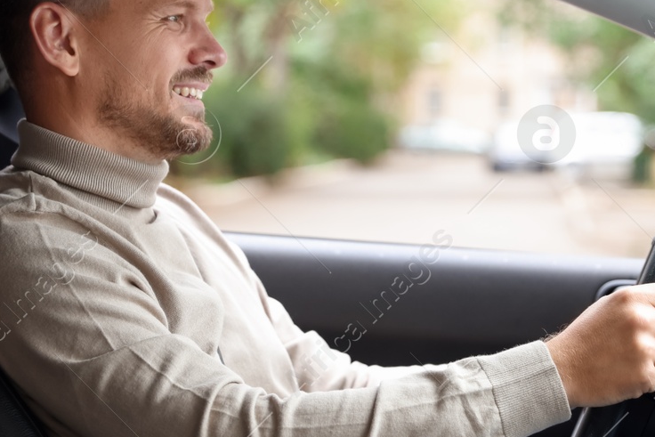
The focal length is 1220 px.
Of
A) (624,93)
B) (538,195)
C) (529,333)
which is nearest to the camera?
(529,333)

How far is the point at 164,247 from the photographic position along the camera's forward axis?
1620 millimetres

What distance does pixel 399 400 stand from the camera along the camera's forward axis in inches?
49.6

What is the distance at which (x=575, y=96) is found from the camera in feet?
63.7

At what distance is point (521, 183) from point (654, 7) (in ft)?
57.0

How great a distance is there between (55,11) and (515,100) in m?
29.1

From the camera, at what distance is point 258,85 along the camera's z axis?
48.2 feet

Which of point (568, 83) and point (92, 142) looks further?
point (568, 83)

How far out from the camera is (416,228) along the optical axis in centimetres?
1166

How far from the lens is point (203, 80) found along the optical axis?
1702 millimetres

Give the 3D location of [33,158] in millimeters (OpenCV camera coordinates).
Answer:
(-376, -75, 1594)

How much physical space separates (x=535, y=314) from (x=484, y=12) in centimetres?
1735

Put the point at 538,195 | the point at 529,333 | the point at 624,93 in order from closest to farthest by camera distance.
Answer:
the point at 529,333
the point at 624,93
the point at 538,195

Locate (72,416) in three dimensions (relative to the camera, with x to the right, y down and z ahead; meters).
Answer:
(-0.28, 0.22, 1.34)

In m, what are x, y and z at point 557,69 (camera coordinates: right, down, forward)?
(3.75, -2.41, 20.03)

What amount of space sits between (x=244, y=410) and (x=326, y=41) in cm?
1742

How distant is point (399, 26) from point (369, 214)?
27.1ft

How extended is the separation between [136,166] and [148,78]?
12 cm

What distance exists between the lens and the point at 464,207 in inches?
586

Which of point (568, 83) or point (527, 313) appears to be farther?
point (568, 83)

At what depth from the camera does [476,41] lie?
2462 cm

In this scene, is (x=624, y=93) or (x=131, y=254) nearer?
(x=131, y=254)

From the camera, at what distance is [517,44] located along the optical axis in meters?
21.9
